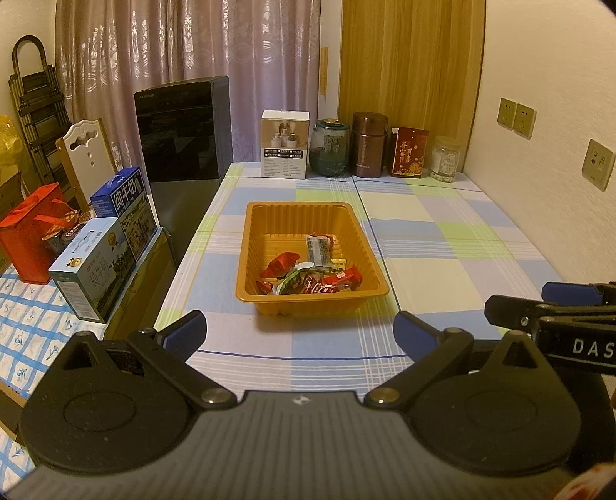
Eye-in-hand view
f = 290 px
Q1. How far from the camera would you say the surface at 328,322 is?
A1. 41.9 cm

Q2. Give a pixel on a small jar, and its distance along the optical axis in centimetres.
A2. 444,157, 82.4 cm

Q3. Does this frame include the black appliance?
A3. yep

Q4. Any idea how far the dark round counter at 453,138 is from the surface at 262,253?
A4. I can't find the dark round counter in this picture.

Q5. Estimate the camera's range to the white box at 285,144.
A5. 77.2 cm

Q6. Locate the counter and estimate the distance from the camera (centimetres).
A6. 442,246, 58.0 cm

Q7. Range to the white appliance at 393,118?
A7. I don't see any white appliance in this image.

